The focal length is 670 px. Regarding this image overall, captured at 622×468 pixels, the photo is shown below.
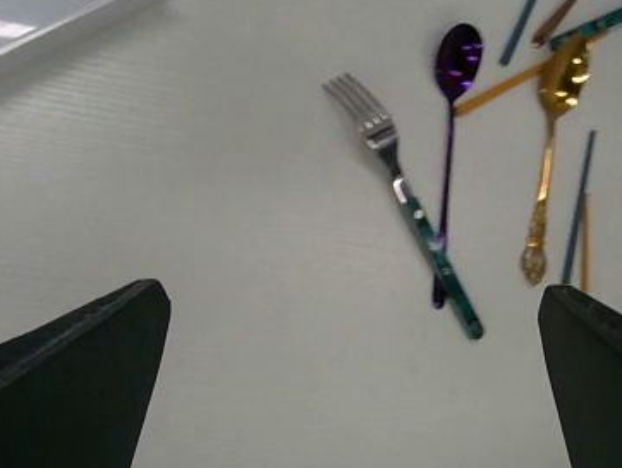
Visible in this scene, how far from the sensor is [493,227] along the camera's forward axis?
0.50m

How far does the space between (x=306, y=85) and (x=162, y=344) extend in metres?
0.32

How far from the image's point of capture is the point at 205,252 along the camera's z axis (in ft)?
1.36

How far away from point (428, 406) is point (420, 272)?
9.4cm

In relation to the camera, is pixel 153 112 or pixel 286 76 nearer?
pixel 153 112

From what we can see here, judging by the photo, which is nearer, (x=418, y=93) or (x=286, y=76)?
(x=286, y=76)

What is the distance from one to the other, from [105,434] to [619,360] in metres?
0.09

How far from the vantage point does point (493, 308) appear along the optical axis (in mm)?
493

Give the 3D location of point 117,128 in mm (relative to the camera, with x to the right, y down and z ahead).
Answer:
(-112, -62, 402)

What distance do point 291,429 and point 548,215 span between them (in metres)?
0.26

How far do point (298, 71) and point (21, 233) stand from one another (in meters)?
0.19

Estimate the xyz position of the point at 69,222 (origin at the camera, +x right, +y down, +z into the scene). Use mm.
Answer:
(-134, -6, 389)

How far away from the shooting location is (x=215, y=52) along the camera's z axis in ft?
1.40

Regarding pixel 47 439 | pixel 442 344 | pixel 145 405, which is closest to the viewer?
pixel 47 439

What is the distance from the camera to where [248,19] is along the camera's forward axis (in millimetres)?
436

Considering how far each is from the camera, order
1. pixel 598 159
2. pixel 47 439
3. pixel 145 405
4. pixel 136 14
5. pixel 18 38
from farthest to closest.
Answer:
pixel 598 159 → pixel 136 14 → pixel 18 38 → pixel 145 405 → pixel 47 439

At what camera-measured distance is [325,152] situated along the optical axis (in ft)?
1.48

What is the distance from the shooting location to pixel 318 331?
44.0 cm

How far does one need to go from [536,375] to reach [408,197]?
177 millimetres

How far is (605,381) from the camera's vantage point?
0.11 meters

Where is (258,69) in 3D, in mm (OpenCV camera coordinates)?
(-33, -106, 436)

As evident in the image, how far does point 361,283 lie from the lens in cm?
45.4

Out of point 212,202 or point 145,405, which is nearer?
point 145,405
